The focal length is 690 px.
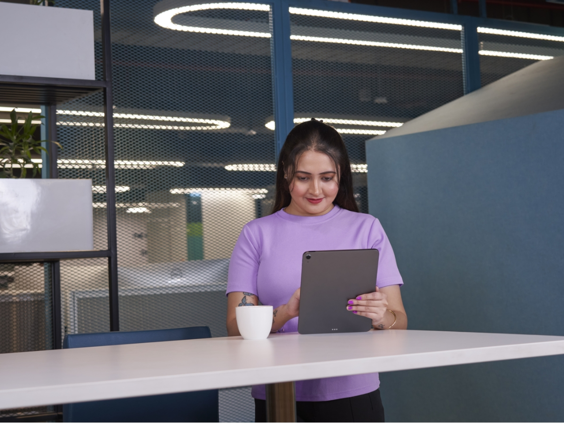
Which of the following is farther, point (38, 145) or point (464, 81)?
point (464, 81)

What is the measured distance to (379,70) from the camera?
383cm

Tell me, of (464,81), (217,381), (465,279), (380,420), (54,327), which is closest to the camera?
(217,381)

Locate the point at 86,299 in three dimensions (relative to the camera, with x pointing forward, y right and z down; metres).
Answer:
(2.97, -0.85, 0.38)

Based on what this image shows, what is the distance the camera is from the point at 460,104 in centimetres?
369

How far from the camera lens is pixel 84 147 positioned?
301 cm

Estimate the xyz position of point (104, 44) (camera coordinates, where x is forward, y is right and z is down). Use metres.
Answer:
(2.48, -0.64, -0.60)

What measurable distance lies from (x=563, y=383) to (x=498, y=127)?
110cm

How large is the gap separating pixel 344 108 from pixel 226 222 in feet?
3.06

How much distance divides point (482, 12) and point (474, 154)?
137 cm

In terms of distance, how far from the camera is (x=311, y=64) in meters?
3.65

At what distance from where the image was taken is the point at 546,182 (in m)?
2.88

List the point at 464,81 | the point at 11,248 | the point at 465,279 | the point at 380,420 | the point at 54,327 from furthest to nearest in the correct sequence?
the point at 464,81, the point at 465,279, the point at 54,327, the point at 11,248, the point at 380,420

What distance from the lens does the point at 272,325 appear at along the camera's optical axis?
1703 mm

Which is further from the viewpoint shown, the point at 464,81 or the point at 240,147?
the point at 464,81

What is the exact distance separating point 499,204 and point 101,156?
176 cm

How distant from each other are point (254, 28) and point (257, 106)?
408 millimetres

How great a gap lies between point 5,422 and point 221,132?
1.61 meters

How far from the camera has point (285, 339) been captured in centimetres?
151

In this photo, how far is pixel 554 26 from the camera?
14.1 ft

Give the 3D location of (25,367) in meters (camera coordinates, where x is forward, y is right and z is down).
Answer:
(1.16, -0.43, 0.27)

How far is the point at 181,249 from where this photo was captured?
3.22 metres

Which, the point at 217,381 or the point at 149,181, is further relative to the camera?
the point at 149,181
